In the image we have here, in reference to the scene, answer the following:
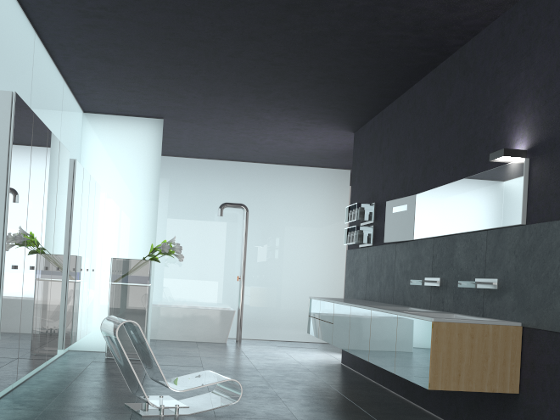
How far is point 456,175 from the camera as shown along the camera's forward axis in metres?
7.70

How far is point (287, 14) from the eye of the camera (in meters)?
7.16

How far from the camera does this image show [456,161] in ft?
25.4

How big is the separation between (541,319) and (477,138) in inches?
86.5

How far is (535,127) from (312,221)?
33.8 ft

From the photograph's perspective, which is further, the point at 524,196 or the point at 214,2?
the point at 214,2

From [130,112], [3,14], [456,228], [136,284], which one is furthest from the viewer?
[130,112]

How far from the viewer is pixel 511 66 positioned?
6.61 m

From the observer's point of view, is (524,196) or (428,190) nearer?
(524,196)

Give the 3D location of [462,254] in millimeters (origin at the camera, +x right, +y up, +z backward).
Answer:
(1756, -430, -7299)

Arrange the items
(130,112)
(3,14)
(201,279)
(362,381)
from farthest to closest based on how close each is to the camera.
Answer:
(201,279)
(130,112)
(362,381)
(3,14)

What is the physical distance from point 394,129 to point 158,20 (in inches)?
151

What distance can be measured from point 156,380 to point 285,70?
4.01 m

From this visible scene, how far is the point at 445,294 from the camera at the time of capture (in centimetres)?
767

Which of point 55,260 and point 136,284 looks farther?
point 136,284

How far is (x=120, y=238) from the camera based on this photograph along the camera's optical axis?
11.9m

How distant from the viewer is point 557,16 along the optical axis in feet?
19.2

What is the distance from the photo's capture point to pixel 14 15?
7.06 m

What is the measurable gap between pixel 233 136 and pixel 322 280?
14.2 feet

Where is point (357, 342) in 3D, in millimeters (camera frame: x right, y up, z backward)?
(845, -1442, -8135)

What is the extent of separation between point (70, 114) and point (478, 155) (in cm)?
606

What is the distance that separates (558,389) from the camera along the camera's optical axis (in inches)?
209

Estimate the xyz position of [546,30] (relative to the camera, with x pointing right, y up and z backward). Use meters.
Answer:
(2.07, 1.38, -6.01)
